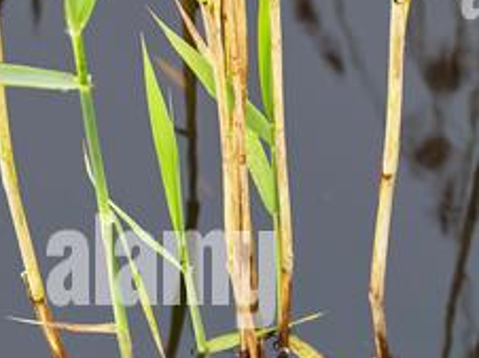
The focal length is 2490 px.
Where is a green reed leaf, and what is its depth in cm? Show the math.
Pixel: (164, 145)
Endpoints: (145, 43), (181, 234)
Span in the image = √((181 − 145)² + (234 − 43)²) = 194 px
Physical span ≈ 12.3 cm
Depth = focal length × physical span ÷ span in the image = 2490 × 12.3 ÷ 194 = 157.9 cm
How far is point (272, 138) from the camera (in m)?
1.591
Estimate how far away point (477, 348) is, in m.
1.710
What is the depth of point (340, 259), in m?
1.745
